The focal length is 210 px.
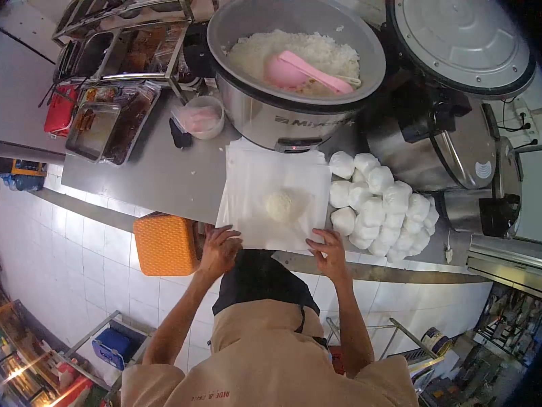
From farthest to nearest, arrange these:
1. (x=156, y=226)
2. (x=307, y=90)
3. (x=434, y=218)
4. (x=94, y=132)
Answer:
1. (x=156, y=226)
2. (x=434, y=218)
3. (x=94, y=132)
4. (x=307, y=90)

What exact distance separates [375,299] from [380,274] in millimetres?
241

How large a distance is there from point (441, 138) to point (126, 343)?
2163 mm

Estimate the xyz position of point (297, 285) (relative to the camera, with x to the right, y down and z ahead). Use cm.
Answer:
(8.8, 26.3, 63.2)

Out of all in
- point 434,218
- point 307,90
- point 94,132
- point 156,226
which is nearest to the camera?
point 307,90

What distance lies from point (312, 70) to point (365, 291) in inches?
65.47

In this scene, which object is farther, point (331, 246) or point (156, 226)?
point (156, 226)

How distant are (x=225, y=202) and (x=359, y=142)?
17.72 inches

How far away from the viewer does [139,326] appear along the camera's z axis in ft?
4.211

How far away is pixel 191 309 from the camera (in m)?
0.402

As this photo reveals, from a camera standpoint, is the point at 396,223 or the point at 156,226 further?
the point at 156,226

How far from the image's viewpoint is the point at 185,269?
2.712 feet

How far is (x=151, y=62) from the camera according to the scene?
1.552 feet

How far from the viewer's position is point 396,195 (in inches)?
18.23

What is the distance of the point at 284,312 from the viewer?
46.3 cm

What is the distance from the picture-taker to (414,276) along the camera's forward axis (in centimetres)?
156.3

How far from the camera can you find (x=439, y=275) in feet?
5.815

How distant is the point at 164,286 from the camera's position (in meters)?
1.377

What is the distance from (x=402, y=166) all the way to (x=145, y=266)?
107.7cm

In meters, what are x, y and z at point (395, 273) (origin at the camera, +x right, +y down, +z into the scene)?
(1.100, 0.597, 1.506)

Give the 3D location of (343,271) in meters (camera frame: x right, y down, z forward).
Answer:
(0.189, 0.172, 0.494)

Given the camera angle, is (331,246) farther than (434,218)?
No

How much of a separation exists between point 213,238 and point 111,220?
124.3cm
